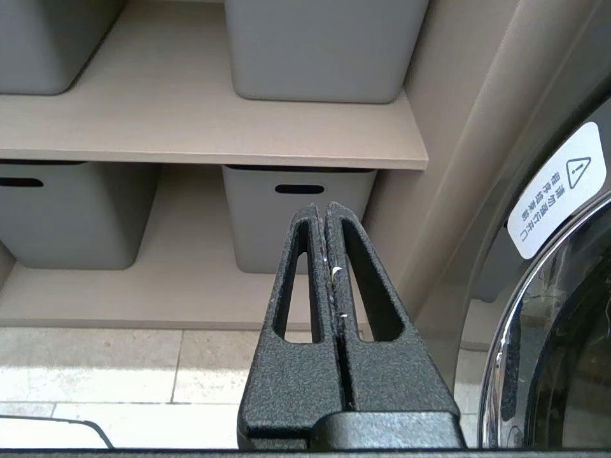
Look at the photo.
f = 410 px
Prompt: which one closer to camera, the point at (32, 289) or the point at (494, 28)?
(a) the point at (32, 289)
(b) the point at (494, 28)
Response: b

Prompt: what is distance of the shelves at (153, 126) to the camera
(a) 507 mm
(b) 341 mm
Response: a

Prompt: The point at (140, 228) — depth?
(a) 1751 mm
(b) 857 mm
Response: b

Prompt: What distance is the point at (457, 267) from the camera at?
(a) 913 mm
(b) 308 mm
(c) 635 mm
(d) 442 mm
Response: d

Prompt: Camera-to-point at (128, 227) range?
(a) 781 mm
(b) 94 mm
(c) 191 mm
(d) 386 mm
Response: a

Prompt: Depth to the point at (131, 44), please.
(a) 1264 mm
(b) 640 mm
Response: b

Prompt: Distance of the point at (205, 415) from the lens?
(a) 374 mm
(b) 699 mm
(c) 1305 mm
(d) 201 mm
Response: b

